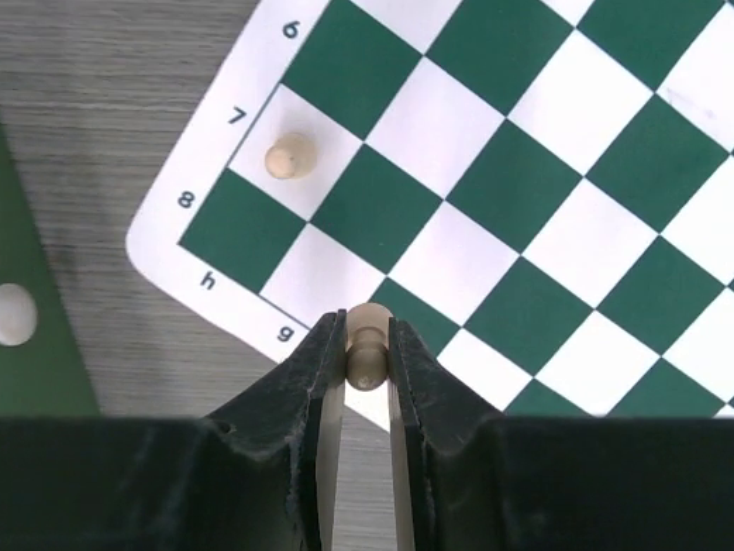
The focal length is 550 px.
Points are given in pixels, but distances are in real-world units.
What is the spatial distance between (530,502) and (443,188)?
17.9cm

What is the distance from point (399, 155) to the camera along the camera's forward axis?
7.93 inches

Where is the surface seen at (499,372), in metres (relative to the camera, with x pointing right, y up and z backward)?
(0.054, -0.040, -0.224)

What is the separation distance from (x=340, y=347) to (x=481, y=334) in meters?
0.10

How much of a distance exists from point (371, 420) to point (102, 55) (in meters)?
0.17

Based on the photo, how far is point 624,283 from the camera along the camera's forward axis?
8.31 inches

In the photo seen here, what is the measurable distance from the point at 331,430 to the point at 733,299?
0.18 meters

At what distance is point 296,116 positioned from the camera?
19.9 cm

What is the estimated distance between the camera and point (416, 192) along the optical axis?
0.673 ft

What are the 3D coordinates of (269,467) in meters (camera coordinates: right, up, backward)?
(-0.009, -0.018, -0.051)

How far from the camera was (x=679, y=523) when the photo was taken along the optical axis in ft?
0.10

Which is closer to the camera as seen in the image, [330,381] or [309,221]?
[330,381]

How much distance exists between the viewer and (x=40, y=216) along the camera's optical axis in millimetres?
216

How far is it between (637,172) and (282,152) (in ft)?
0.42

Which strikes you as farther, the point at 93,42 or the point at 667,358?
the point at 667,358

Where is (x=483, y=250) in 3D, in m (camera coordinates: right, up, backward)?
(0.045, 0.010, -0.210)

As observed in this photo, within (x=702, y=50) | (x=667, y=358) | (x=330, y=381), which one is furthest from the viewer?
(x=667, y=358)

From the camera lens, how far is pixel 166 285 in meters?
0.22

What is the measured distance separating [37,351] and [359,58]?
160 millimetres

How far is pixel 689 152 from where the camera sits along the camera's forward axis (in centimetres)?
19.6

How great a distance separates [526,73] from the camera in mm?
191

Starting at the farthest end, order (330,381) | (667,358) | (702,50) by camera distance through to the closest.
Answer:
(667,358)
(702,50)
(330,381)

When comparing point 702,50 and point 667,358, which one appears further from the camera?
point 667,358
